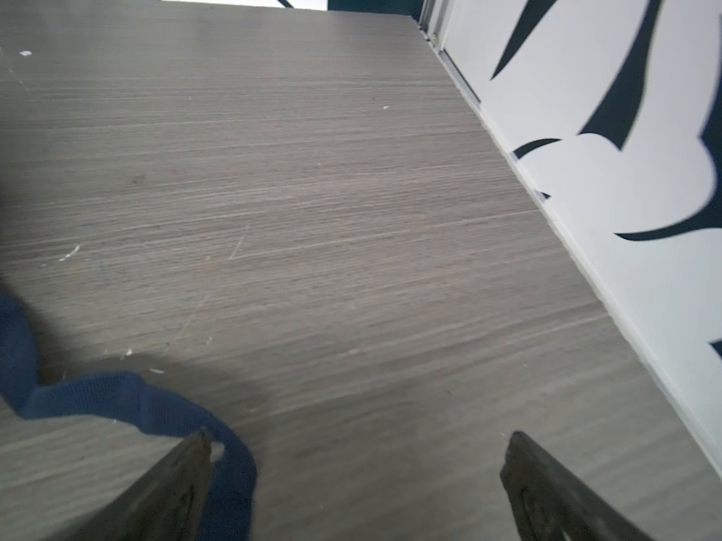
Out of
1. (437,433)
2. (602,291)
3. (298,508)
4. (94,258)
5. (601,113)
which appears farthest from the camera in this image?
(601,113)

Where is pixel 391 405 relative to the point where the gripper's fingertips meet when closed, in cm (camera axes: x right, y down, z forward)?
(1.6, 1.4, 6.2)

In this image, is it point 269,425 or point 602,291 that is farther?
point 602,291

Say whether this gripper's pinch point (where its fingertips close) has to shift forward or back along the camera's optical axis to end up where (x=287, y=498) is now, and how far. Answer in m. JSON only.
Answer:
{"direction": "forward", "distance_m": 0.038}

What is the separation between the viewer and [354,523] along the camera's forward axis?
13.1cm

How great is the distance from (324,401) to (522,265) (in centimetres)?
16.5

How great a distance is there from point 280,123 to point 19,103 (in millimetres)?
190

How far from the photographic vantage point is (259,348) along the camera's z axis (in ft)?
0.53

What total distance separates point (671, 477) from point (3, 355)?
340 mm

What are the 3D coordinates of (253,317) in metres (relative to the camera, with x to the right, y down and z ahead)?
(-0.060, 0.025, 0.170)

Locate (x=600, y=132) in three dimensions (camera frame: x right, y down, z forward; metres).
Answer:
(0.207, -0.112, 0.261)

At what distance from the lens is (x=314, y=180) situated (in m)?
0.23

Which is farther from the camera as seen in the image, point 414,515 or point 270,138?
point 270,138

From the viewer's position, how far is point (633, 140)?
0.791 feet

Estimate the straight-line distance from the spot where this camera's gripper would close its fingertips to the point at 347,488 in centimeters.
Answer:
6.0

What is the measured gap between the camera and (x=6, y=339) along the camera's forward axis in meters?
0.15

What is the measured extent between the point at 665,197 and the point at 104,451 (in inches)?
14.73

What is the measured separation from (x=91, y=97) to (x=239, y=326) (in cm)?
23.1

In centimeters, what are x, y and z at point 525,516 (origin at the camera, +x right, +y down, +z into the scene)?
(4.5, 6.3, 8.2)

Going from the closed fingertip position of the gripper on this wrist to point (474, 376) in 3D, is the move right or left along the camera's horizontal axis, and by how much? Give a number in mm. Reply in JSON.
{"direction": "right", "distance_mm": 65}

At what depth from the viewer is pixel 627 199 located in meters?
0.25

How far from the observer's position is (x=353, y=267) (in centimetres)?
19.5

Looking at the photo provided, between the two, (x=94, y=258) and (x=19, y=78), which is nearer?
(x=94, y=258)

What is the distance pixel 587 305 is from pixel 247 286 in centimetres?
22.9

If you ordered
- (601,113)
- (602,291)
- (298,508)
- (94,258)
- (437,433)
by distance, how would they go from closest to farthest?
(298,508), (437,433), (94,258), (602,291), (601,113)

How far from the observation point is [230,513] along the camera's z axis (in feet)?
0.41

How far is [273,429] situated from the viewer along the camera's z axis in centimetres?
14.4
